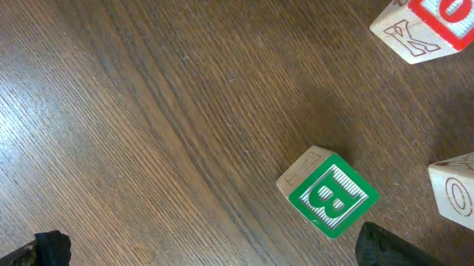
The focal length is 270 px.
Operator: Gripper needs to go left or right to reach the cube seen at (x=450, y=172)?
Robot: right
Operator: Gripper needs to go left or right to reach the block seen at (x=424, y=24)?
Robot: right
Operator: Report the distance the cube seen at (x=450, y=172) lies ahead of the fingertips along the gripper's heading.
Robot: 44 millimeters
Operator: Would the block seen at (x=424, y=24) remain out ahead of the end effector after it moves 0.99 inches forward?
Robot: yes
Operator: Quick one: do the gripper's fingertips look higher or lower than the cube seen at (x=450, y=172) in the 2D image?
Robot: lower
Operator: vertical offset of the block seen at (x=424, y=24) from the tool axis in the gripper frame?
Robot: up: 69 millimeters
